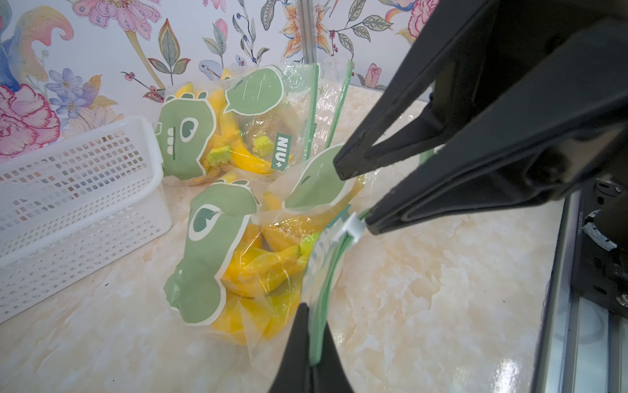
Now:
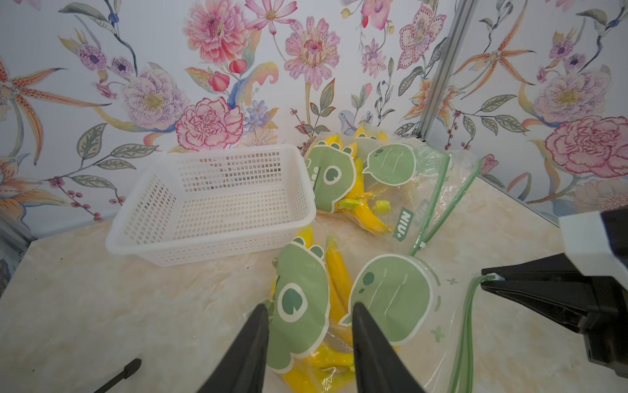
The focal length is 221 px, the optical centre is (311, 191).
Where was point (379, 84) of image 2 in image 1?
[234, 19]
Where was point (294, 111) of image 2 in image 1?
[130, 75]
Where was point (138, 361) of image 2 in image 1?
out of view
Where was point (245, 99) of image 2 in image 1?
[33, 72]
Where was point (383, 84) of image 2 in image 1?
[238, 17]
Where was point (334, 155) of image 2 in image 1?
[186, 106]
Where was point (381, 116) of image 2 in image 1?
[255, 59]
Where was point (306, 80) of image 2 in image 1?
[125, 27]
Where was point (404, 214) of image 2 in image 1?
[281, 140]
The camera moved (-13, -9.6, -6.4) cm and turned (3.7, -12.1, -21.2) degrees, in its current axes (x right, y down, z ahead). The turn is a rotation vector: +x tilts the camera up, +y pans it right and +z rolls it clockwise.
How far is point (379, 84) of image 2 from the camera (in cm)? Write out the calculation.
Match in image 1: (234, 19)
Lens distortion: small, but non-square pixels can throw off triangulation
Depth by eye ≈ 67.8 cm
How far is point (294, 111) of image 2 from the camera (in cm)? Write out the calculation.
Match in image 1: (130, 75)
Lens distortion: small, but non-square pixels can throw off triangulation
Depth by eye ≈ 60.5 cm
